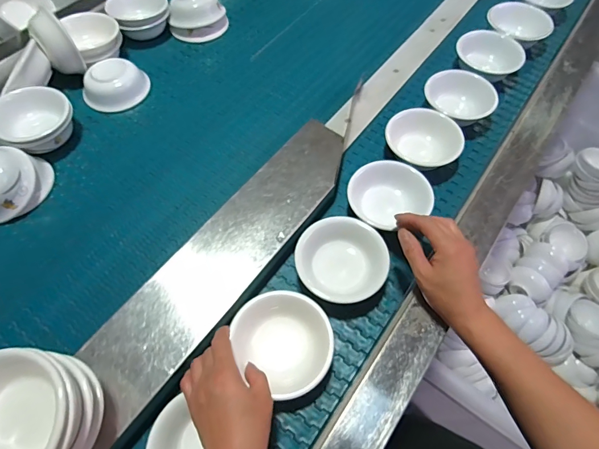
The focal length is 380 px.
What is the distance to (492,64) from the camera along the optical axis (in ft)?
2.246

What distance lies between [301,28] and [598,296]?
1077 millimetres

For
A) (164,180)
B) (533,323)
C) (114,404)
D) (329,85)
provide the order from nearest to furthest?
(114,404), (164,180), (329,85), (533,323)

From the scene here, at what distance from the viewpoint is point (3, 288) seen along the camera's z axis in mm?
494

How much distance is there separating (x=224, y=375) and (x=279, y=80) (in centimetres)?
52.7

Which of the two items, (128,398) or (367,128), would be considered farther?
(367,128)

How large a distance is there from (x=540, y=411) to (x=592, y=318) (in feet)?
3.023

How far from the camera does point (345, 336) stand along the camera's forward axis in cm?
46.4

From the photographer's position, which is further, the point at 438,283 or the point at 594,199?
the point at 594,199

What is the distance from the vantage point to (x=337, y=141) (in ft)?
1.834

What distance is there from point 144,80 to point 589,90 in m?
1.119

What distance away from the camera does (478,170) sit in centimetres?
58.2

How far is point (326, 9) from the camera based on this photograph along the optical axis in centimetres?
79.3

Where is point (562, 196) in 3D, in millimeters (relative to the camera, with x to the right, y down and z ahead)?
(798, -84, 1155)

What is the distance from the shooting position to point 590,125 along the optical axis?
1068mm

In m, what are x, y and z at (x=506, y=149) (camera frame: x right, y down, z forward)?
(0.299, -0.108, 0.550)

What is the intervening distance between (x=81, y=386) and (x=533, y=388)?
16.19 inches

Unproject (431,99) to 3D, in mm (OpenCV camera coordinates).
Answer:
(212, -200, 611)

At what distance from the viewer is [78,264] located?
0.508 metres

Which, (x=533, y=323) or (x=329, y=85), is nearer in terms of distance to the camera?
(x=329, y=85)

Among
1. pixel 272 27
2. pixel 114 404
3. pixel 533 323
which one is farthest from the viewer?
pixel 533 323

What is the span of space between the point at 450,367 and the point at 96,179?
639 millimetres

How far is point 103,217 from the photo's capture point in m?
0.545
